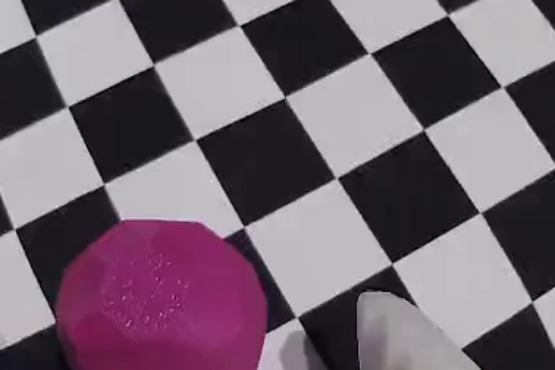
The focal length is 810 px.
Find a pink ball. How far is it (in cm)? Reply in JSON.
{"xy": [163, 317], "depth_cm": 11.3}
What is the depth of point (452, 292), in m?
0.147
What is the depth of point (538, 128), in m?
0.159
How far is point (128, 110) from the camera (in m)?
0.160
